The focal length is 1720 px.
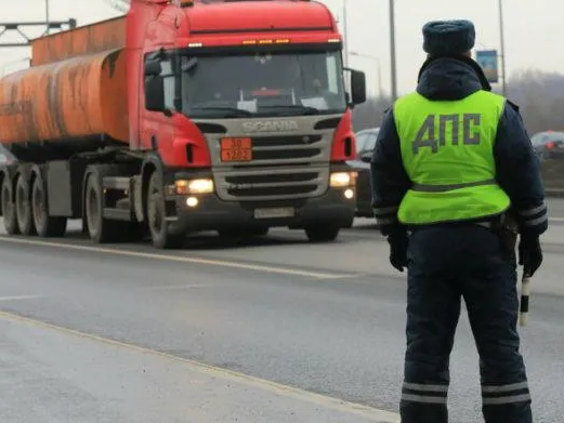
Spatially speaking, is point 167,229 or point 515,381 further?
point 167,229

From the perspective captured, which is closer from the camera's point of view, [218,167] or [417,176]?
[417,176]

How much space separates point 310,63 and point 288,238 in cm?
380

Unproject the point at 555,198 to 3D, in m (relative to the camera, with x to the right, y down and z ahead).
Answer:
(6.23, -0.30, 39.13)

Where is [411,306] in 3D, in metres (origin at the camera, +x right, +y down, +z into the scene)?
(0.50, 0.36, 6.57)

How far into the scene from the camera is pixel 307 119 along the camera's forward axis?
22.5 meters

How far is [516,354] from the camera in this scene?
256 inches

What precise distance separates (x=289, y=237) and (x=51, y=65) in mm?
5487

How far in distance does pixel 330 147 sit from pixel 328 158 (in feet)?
0.49

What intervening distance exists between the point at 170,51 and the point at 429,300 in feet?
53.9

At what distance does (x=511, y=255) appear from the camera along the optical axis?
21.4 ft

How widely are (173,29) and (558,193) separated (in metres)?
19.0

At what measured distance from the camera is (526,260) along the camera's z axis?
22.2 ft

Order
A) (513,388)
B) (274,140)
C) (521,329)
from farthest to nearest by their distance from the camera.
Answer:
(274,140), (521,329), (513,388)

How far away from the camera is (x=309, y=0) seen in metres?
23.6

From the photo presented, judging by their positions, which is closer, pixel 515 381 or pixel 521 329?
pixel 515 381

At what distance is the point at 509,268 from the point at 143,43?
17.9m

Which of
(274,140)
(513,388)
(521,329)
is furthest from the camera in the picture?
(274,140)

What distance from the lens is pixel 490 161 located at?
6520 millimetres

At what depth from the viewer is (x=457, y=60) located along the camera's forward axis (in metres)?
6.53

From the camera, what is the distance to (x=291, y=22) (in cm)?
2284

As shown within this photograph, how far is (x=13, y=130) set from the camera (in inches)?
1209

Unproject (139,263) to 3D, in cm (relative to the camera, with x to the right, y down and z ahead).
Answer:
(-172, 63, 2072)
